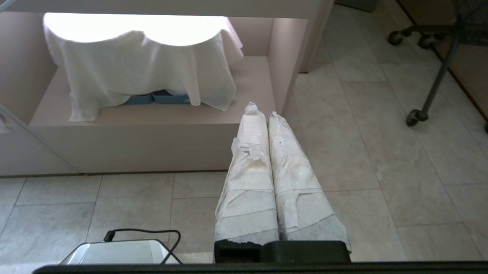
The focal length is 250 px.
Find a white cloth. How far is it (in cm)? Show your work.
Pixel: (127, 55)
Edges: (62, 67), (229, 70)
Size in pixels = √((229 - 62)² + (70 - 67)²) = 167 px
Actual size ≈ 48.7 cm
Distance from the camera = focal length · actual size / size in pixels = 250 · 48.7 / 167 = 72.9 cm
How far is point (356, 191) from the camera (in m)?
1.20
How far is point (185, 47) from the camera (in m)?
0.67
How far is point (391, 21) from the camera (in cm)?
189.0
